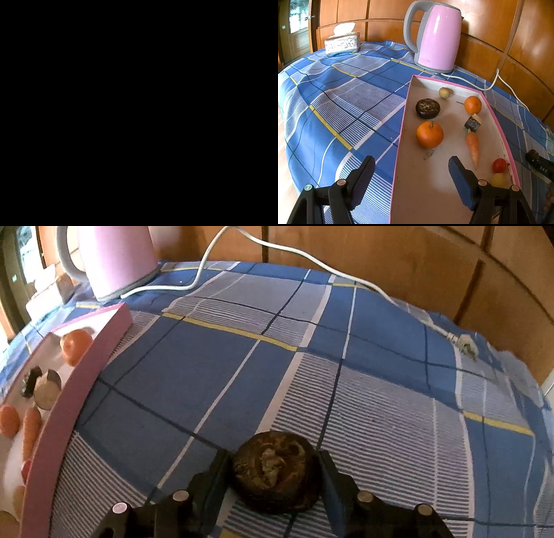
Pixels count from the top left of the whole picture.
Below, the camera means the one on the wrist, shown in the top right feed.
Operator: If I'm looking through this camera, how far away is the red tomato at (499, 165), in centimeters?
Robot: 15.1 centimeters from the camera.
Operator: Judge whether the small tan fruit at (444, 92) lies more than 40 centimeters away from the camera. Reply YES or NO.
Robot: NO
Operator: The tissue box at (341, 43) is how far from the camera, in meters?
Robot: 0.441 meters from the camera.
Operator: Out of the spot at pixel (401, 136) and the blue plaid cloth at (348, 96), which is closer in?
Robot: Looks like the spot at pixel (401, 136).
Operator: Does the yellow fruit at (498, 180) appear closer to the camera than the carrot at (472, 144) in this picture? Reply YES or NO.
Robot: YES
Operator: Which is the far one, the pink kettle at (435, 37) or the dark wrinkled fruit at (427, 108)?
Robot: The more distant is the pink kettle.
